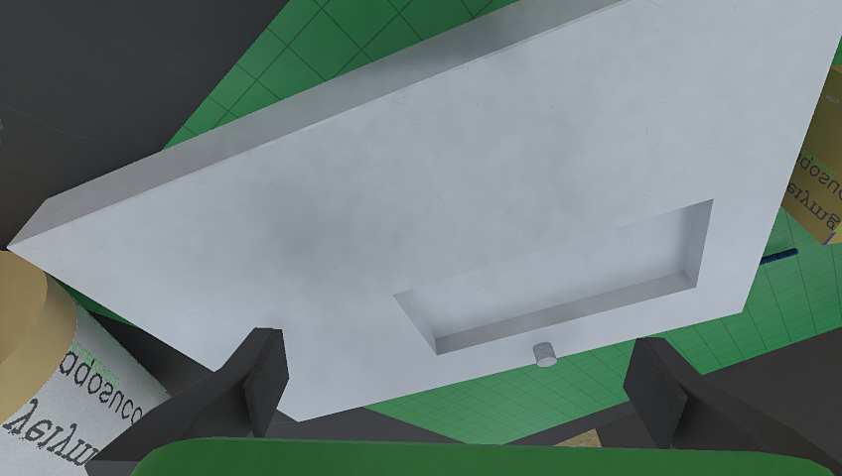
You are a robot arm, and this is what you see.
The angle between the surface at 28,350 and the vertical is 8 deg.
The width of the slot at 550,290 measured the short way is 0.05 m.
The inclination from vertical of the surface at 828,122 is 0 deg.
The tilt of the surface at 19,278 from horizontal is 90 deg.
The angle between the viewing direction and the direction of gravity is 46 deg.
